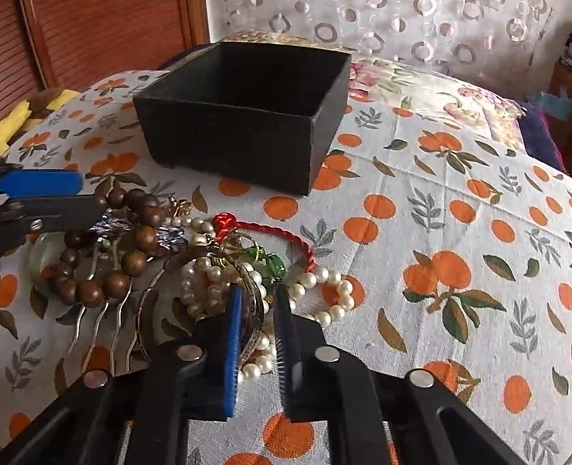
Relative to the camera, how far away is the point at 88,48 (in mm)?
685

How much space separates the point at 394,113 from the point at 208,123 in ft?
0.606

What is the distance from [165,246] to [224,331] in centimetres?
8.7

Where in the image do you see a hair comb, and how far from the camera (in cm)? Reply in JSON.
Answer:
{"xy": [97, 330], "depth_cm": 13.1}

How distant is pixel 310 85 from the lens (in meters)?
0.246

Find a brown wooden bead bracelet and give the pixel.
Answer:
(111, 262)

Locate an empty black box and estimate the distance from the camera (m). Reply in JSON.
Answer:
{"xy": [245, 117], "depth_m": 0.159}

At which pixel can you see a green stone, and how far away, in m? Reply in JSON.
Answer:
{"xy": [272, 264], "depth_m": 0.149}

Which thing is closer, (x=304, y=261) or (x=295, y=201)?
(x=304, y=261)

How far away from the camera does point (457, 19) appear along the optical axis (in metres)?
1.306

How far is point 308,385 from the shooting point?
0.074m

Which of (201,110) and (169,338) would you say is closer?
(169,338)

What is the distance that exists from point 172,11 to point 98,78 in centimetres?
46.5

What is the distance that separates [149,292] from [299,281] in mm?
78

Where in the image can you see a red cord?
(285, 232)

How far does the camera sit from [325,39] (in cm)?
175.9

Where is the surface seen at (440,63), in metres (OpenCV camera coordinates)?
(1.035, -1.066, 1.579)

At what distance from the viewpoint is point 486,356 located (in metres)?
0.123

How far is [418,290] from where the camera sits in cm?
15.0

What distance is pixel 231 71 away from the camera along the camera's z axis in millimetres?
263

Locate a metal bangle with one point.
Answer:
[255, 321]

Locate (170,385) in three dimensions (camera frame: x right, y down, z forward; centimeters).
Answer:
(-2.8, 3.8, 6.5)

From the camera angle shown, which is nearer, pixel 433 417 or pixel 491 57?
pixel 433 417
